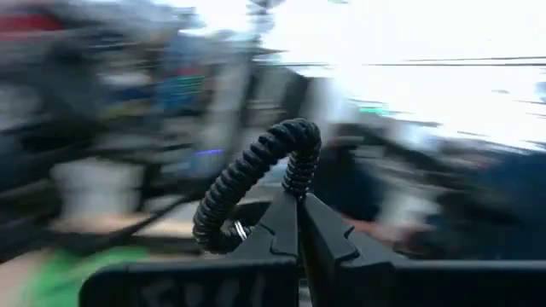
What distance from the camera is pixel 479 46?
2013 millimetres

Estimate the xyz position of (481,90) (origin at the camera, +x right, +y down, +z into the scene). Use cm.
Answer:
(149.9, -47.5, 198.6)

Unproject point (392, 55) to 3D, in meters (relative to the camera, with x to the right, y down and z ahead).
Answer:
(0.915, -0.782, 2.138)

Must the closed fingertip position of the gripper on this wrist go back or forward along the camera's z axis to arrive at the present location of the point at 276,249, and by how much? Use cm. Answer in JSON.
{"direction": "back", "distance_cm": 4.6}

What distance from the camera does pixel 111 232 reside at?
0.71 metres

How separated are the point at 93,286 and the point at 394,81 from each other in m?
2.38

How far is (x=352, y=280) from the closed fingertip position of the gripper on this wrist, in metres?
0.06

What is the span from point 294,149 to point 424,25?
2506 millimetres

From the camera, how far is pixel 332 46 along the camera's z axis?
7.223 ft

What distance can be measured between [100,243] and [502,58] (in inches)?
102.17

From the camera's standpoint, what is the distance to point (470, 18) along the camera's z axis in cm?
202.7

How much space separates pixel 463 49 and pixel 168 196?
2.28 meters

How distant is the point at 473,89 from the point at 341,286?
247.0 cm

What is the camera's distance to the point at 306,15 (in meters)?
2.23

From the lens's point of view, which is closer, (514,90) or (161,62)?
(161,62)

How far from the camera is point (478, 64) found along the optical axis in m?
2.00

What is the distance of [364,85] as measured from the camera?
2176mm

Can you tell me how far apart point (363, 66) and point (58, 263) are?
2.18m

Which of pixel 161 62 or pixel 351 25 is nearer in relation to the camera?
pixel 161 62

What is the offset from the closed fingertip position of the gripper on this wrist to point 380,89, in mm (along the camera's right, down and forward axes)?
(808, -543, 2041)

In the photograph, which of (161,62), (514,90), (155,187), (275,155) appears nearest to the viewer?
(275,155)

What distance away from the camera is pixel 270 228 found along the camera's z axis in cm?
7.4

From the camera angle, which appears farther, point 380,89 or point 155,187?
point 380,89

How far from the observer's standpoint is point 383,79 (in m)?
2.15

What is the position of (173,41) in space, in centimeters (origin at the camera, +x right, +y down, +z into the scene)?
(-65.7, -74.1, 177.2)

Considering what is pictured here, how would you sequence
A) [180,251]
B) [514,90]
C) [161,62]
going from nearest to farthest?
[180,251] → [161,62] → [514,90]

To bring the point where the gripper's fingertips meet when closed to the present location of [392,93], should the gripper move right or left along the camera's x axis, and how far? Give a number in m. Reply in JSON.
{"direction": "right", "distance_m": 0.892}
